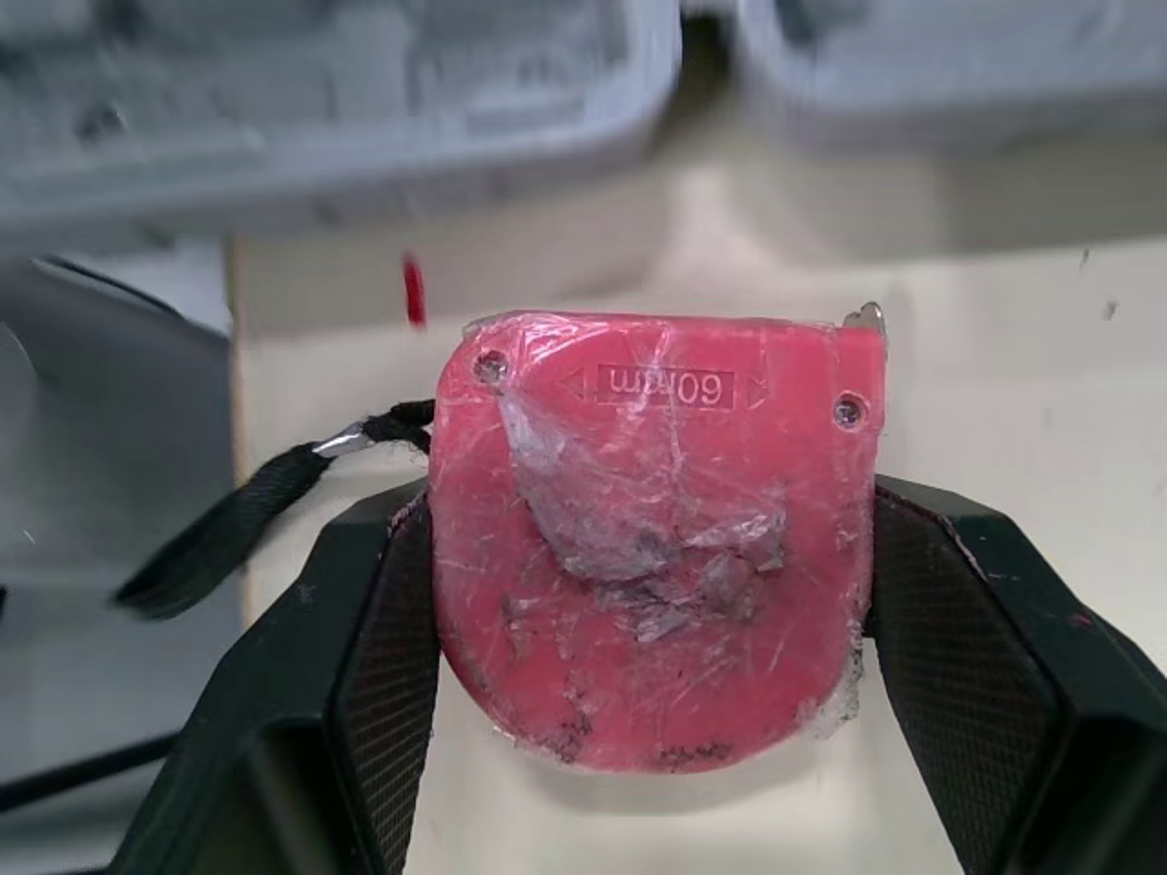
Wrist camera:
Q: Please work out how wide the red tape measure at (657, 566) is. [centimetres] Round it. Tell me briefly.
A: Looks like 5 centimetres.
